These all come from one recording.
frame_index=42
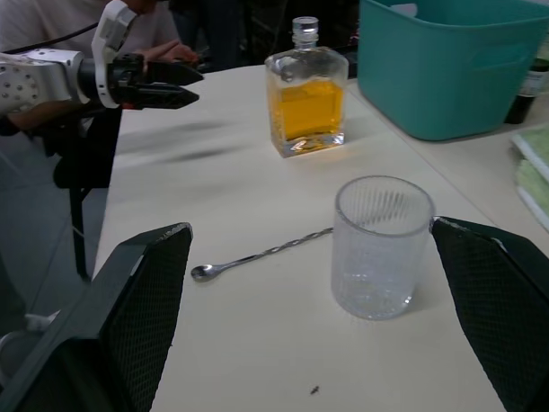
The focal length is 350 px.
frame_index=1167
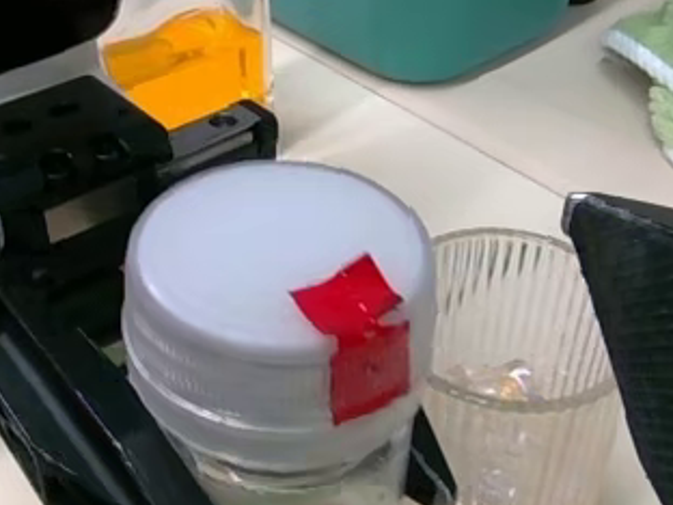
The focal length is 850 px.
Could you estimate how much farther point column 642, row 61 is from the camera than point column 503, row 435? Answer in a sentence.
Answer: The extra depth of point column 642, row 61 over point column 503, row 435 is 9.5 inches.
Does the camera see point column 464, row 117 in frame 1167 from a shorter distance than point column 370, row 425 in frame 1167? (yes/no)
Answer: no
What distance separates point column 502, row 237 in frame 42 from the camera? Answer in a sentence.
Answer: The distance between the camera and point column 502, row 237 in frame 42 comes out to 2.9 inches.
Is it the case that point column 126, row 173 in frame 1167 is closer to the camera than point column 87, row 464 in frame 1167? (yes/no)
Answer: no
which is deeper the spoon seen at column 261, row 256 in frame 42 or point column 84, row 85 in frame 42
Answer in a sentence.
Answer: Looking at the spoon seen at column 261, row 256 in frame 42 and point column 84, row 85 in frame 42, the one further back is point column 84, row 85 in frame 42.
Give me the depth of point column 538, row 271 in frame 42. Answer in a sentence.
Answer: The image puts point column 538, row 271 in frame 42 at a depth of 2.6 inches.
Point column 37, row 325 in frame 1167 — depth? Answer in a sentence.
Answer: Point column 37, row 325 in frame 1167 is at a depth of 5.3 inches.
